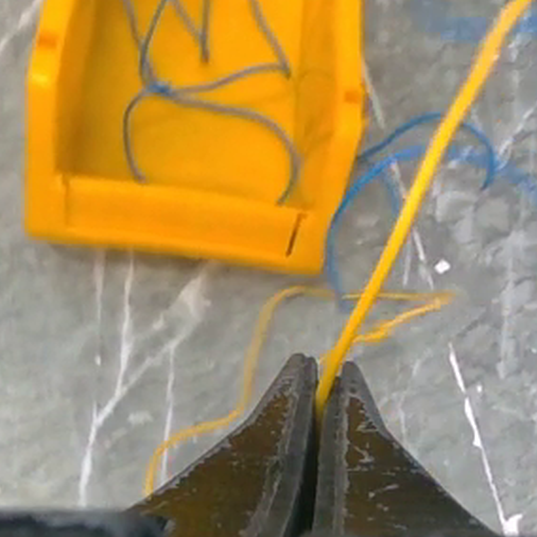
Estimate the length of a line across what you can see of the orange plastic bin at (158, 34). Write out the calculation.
True size ≈ 12.0 cm
Edges: (41, 19), (362, 60)
Size in the image = √((362 − 41)² + (60 − 19)²) = 324 px
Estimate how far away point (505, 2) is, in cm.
46.2
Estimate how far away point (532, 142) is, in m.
0.44
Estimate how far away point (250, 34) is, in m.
0.40
